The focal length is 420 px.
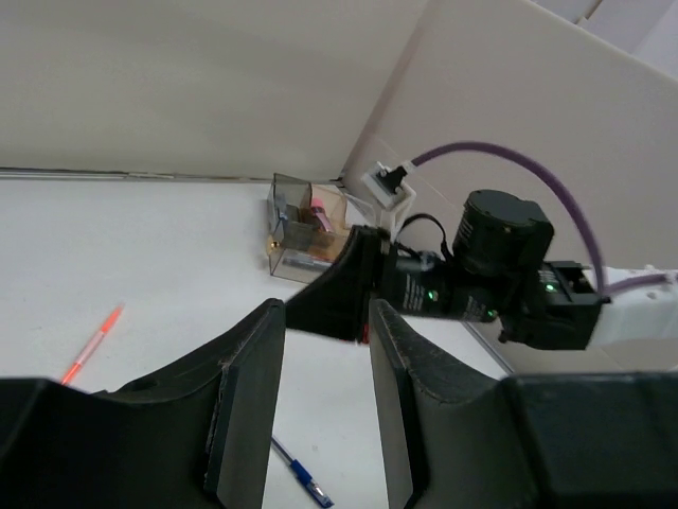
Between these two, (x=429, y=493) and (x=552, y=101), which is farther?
(x=552, y=101)

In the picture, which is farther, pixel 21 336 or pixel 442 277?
pixel 21 336

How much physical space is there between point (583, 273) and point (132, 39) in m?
0.665

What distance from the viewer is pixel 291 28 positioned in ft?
2.431

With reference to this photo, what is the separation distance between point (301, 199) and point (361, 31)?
1.191 feet

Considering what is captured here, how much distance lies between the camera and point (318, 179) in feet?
3.575

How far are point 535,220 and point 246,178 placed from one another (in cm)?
70.9

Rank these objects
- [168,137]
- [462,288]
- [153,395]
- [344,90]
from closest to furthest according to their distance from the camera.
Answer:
[153,395], [462,288], [168,137], [344,90]

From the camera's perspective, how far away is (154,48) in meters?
0.627

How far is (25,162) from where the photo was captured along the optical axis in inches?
24.79

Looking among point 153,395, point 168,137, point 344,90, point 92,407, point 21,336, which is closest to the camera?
point 92,407

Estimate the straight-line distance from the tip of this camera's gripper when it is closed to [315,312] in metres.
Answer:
0.230

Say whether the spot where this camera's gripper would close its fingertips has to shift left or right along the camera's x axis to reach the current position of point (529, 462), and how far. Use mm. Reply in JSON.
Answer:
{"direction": "right", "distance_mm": 20}

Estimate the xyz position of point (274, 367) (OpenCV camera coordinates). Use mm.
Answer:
(-20, 32, 125)

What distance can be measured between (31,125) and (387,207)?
1.848 feet

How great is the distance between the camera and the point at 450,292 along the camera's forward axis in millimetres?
372

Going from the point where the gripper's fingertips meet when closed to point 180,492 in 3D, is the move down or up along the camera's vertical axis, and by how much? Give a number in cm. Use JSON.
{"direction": "down", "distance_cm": 1.9}

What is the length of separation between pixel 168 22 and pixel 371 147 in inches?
22.57

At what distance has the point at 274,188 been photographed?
812 millimetres

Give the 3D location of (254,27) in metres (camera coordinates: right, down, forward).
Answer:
(-0.148, -0.396, 0.698)

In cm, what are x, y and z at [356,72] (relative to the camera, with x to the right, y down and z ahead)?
(3.2, -41.3, 90.8)

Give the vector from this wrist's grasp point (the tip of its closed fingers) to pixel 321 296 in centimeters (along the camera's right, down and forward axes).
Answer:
(-1.2, 1.6, 22.4)

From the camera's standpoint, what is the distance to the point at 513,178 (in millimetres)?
830

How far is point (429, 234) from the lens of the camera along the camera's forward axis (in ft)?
3.228

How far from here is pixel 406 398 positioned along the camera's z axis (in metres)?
0.067

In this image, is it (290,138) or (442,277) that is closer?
(442,277)

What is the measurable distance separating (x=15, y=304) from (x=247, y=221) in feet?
1.301
